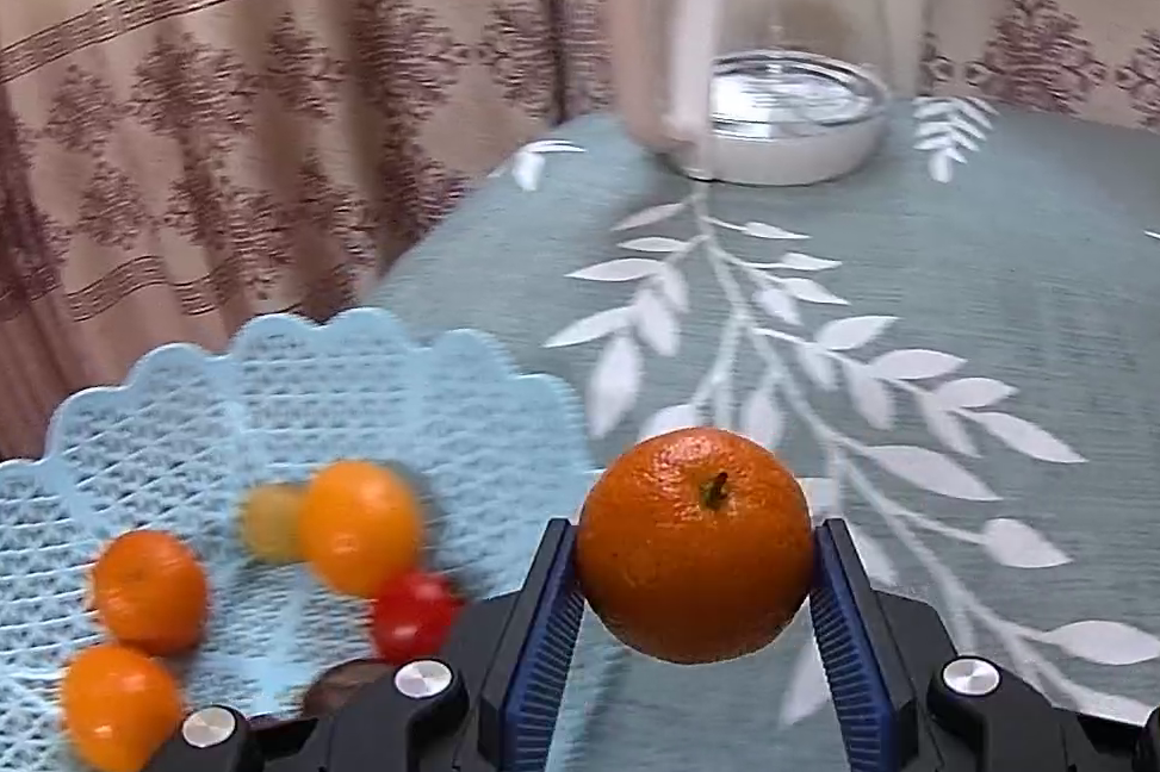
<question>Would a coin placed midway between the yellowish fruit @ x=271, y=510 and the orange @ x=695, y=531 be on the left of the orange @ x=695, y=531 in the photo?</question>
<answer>yes</answer>
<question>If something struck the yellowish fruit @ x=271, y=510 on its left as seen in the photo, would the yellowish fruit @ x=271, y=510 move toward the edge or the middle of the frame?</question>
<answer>the middle</answer>
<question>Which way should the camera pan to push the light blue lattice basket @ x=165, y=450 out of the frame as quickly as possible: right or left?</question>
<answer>right</answer>
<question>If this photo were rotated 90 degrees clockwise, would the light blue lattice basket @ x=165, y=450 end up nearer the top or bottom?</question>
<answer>top</answer>
